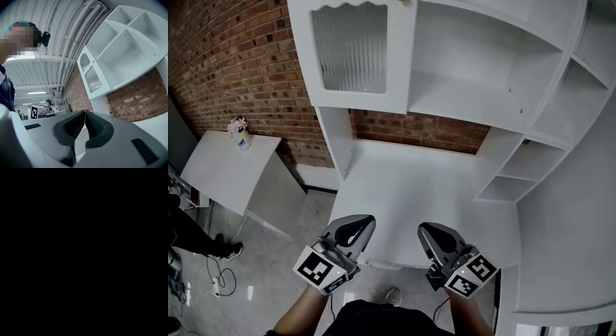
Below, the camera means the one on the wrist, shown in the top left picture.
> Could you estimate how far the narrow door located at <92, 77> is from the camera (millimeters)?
Approx. 524 mm
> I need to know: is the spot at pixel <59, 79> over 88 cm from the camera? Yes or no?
Yes
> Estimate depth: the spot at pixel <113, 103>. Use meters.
Approx. 0.611 m
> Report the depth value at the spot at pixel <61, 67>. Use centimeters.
Approx. 154.1 cm
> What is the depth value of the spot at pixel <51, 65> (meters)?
Approx. 1.758 m
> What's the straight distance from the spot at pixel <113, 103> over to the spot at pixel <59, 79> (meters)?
Approx. 2.130 m
